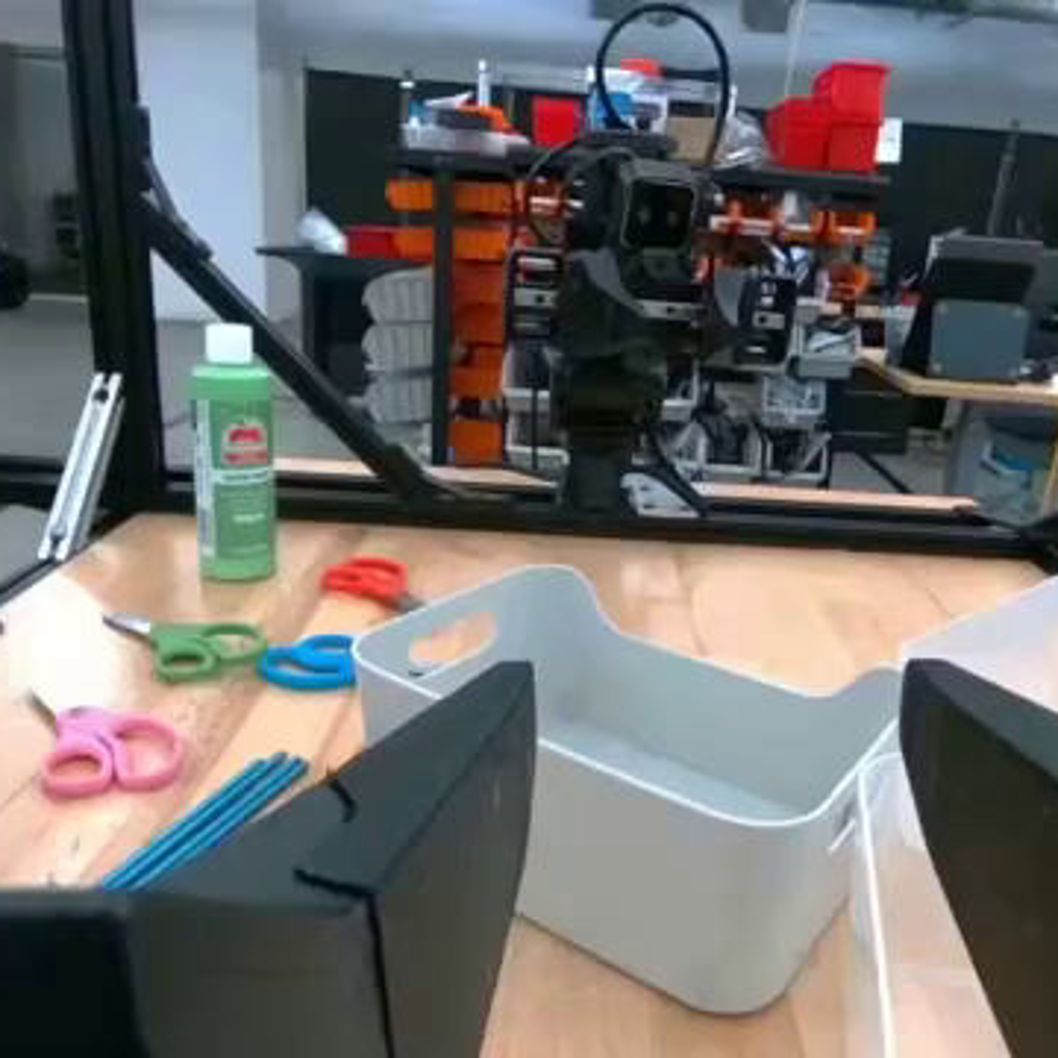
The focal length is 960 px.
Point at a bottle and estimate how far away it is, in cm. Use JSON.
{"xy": [230, 383], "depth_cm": 58.6}
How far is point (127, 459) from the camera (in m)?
0.714
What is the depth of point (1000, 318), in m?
2.220
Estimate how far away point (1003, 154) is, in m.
3.967
